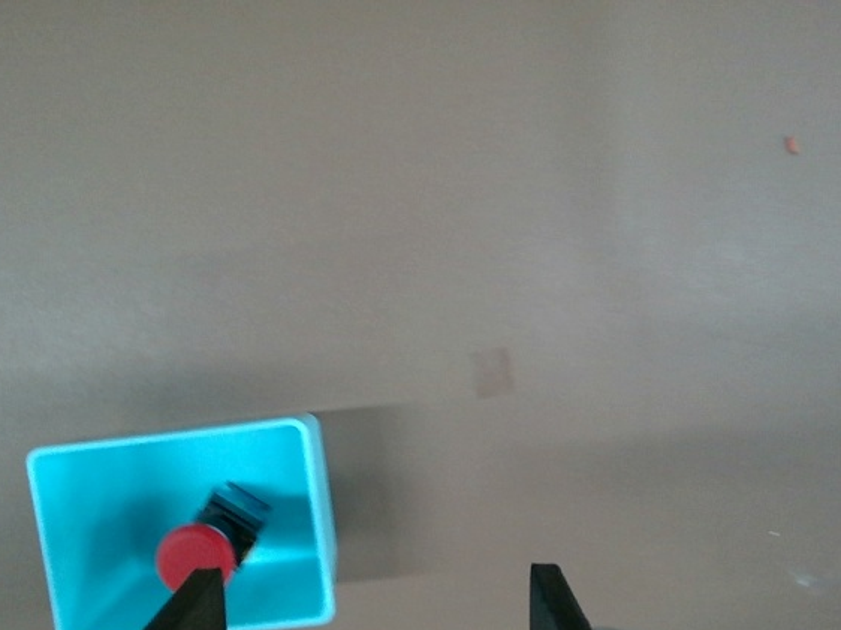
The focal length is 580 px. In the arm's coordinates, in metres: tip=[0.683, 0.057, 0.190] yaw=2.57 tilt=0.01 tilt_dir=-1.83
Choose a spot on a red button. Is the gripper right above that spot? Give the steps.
Red button: pixel (192, 557)
Going straight down, the gripper lands at: (400, 439)
Gap right in the image ≈ -0.102 m
Gap up in the image ≈ -0.041 m
Image right, in the arm's axes = (cos(yaw), sin(yaw)) = (cos(2.57), sin(2.57)) = (-0.841, 0.541)
Image up, in the arm's axes = (-sin(yaw), cos(yaw)) = (-0.541, -0.841)
Move = gap right * image right + gap up * image up = -0.102 * (-0.841, 0.541) + (-0.041) * (-0.541, -0.841) = (0.108, -0.021) m
Goal = tip + move = (0.683, 0.057) + (0.108, -0.021) = (0.791, 0.036) m
Distance to move = sqrt(0.108^2 + (-0.021)^2) = 0.110 m
Lined up (within 0.02 m)? 0.110 >= 0.02, so no
